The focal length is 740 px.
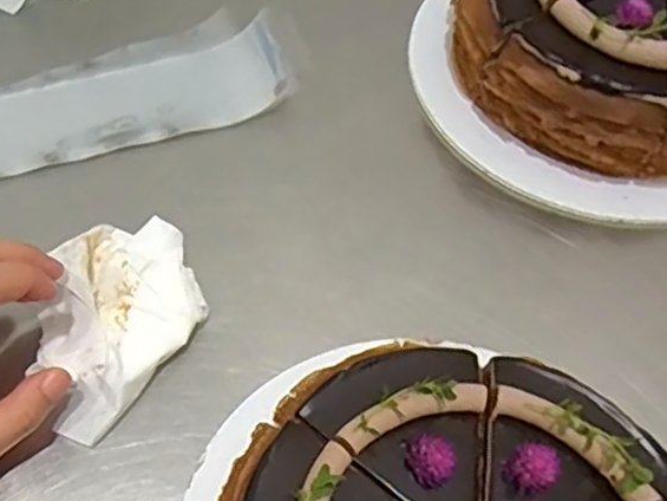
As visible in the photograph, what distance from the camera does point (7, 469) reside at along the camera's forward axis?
305 millimetres

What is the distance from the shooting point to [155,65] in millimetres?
439

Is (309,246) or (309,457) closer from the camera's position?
(309,457)

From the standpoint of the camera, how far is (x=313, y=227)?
0.40m

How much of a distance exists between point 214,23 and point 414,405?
0.28 m

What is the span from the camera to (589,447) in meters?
0.29

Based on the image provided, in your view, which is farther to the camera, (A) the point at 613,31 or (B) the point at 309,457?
(A) the point at 613,31

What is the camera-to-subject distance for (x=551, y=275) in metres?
0.40

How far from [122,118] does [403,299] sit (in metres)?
0.19

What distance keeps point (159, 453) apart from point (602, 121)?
0.862 ft

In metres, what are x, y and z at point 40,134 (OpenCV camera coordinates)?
(-0.168, -0.068, 0.409)

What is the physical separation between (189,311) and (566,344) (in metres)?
0.18

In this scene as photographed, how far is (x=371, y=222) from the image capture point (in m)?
0.40

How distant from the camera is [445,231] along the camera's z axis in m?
0.40

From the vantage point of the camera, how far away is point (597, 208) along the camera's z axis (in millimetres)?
422

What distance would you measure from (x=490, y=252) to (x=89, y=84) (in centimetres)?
24.2

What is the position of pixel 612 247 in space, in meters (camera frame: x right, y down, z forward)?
(0.133, 0.001, 0.409)

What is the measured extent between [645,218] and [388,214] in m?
0.13

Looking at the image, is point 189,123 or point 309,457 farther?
point 189,123

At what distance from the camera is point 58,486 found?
12.04 inches

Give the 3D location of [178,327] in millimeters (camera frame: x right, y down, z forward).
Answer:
(-72, 36, 338)
